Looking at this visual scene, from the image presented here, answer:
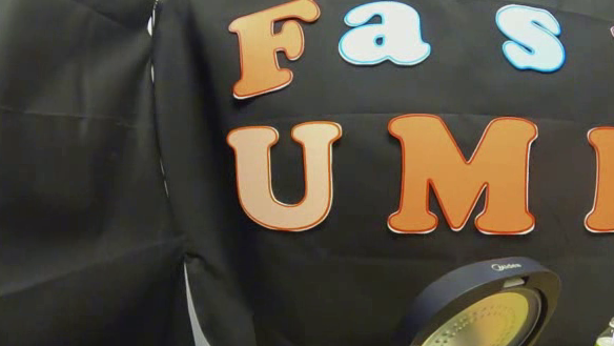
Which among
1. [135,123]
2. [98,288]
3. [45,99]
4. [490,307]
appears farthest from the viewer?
[135,123]

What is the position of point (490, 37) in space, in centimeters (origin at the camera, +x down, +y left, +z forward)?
(-42.5, -47.1, 72.8)

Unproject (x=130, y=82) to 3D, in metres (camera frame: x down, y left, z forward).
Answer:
(-0.336, 0.545, 0.916)

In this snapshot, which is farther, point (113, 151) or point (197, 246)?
point (197, 246)

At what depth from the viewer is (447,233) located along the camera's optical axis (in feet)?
2.48

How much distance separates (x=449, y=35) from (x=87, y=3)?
1.01 meters

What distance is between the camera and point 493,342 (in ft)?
1.16

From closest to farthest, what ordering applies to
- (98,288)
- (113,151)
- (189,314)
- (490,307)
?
(490,307) < (98,288) < (113,151) < (189,314)

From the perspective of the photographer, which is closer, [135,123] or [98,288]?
[98,288]

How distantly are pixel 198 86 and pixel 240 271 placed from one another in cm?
69.5

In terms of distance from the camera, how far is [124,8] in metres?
0.87

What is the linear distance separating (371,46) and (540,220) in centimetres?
66.4

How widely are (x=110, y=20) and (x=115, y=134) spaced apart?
0.42m

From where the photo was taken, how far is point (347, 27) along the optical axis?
849 millimetres

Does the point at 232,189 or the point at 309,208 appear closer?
the point at 309,208

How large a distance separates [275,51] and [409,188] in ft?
1.86

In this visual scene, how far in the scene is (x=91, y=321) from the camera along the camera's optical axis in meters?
0.60

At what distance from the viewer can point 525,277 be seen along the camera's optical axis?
295 millimetres

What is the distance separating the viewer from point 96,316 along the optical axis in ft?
2.03

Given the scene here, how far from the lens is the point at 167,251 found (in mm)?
959

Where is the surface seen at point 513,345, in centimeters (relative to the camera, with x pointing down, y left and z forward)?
(27.3, -30.1, 35.7)

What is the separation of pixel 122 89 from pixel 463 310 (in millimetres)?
1027

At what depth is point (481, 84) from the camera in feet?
2.42
